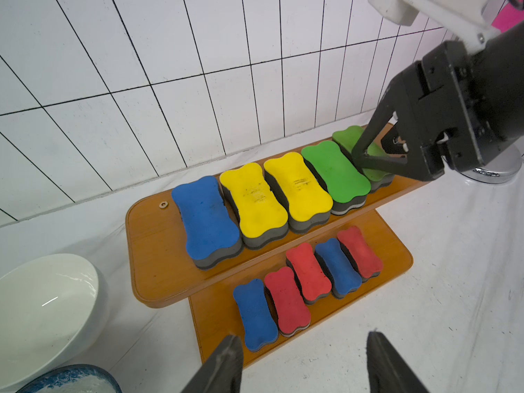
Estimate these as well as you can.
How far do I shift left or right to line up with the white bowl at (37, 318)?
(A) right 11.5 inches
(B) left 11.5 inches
(B) left 11.5 inches

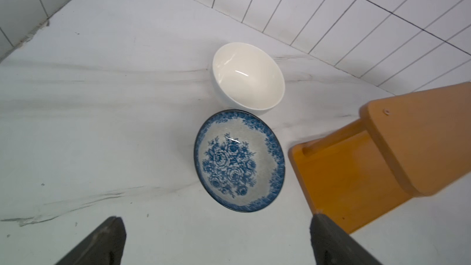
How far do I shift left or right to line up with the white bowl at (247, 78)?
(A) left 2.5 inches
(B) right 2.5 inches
(B) right 2.5 inches

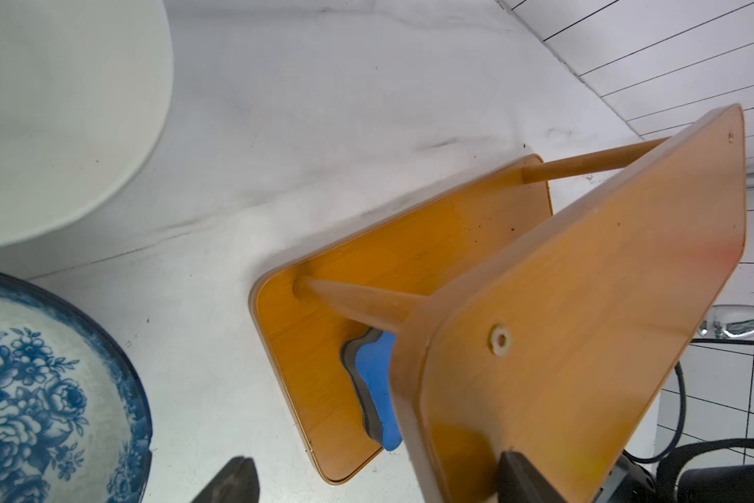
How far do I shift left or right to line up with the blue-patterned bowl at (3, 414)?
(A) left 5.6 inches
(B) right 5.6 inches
(A) left 5.6 inches

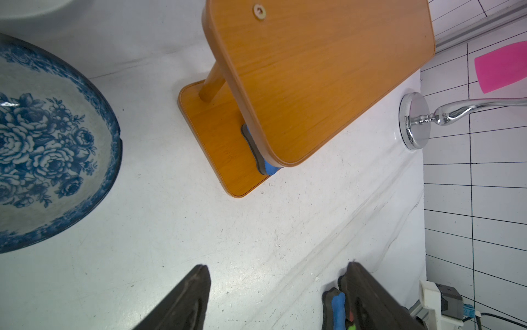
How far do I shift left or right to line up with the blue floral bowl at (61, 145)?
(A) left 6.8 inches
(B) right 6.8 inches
(A) left 6.8 inches

